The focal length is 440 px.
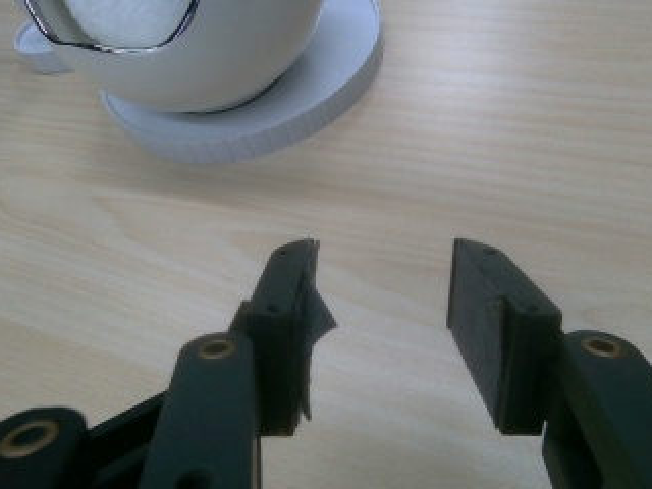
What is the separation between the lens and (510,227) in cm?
18.1

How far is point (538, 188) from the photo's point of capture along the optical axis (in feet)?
0.618

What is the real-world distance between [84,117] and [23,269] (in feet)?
0.347

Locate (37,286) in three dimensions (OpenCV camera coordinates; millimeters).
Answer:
(-135, 20, 212)

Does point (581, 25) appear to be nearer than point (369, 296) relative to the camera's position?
No

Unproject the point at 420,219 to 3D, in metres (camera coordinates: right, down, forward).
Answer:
(0.041, -0.011, 0.192)

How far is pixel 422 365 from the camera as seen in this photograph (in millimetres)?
159

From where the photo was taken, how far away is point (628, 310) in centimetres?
15.5

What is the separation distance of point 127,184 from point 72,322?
3.03 inches

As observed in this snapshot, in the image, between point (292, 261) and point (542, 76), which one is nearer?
point (292, 261)

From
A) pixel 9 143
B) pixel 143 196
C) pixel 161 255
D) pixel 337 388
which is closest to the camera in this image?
pixel 337 388

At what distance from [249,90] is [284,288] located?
5.99 inches

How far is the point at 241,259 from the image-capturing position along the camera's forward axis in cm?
19.8

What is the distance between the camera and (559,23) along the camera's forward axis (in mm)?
242

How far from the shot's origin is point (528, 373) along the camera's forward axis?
0.238 ft

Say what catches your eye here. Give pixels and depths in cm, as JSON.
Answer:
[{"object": "bowl", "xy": [219, 51], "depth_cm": 17.7}]

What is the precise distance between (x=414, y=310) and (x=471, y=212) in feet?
0.170

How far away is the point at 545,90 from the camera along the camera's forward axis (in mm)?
218
